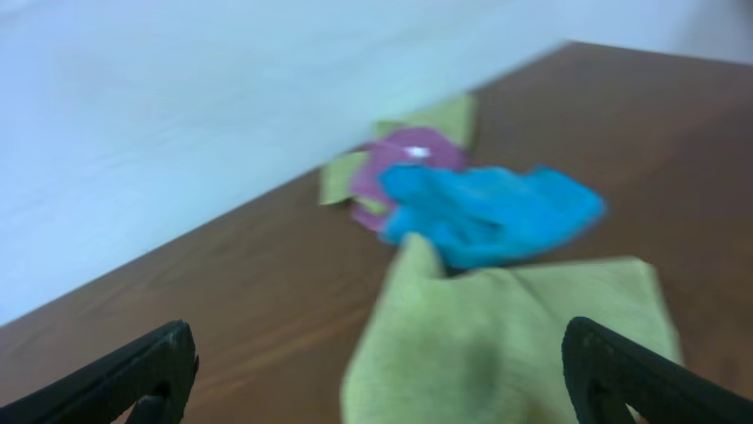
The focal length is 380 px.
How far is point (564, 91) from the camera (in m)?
0.551
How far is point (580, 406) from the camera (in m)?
0.088
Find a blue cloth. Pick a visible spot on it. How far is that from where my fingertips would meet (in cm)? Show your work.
Where the fingertips would meet: at (372, 350), depth ~ 9.5 cm
Blue cloth: at (495, 216), depth ~ 34.6 cm
Ahead = object depth - fingertip depth = 34.6 - 9.5 = 25.1 cm
Right of the fingertips ~ 11.2 cm
Down from the fingertips ~ -2.9 cm
Straight-line distance = sqrt(ahead**2 + right**2 + down**2) = sqrt(25.1**2 + 11.2**2 + (-2.9)**2) = 27.6 cm
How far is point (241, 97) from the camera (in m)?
0.579
